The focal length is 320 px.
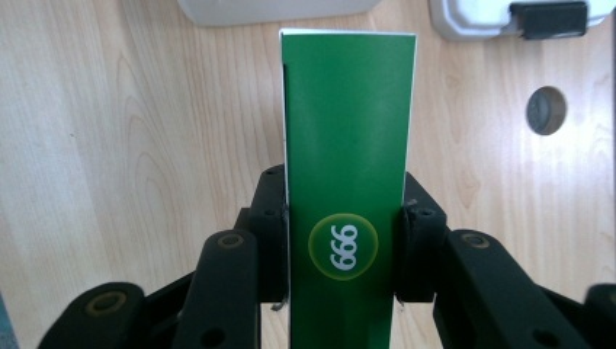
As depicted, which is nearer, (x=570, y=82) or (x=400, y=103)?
(x=400, y=103)

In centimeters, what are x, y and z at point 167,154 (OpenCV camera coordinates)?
(-11.4, -1.6, 25.7)

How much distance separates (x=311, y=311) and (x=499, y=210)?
12.07 inches

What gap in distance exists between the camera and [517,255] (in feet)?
1.10

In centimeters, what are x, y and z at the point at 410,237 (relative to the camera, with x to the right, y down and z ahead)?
(2.5, 1.6, 7.7)

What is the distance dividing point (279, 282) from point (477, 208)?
29.7cm

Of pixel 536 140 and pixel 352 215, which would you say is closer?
pixel 352 215

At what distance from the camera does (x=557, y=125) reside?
0.32m

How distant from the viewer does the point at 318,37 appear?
0.230 ft

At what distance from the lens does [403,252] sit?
0.08 m

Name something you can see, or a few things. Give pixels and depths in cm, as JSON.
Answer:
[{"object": "green box", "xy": [349, 197], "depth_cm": 8.0}]

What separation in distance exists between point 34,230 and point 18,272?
36 mm

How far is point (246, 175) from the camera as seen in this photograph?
27.0 cm

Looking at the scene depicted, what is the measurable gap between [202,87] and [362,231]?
217 mm

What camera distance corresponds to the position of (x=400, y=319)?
31.7 cm

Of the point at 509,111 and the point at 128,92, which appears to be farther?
the point at 509,111

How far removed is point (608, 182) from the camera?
0.34 metres

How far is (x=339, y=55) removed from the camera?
0.07 m
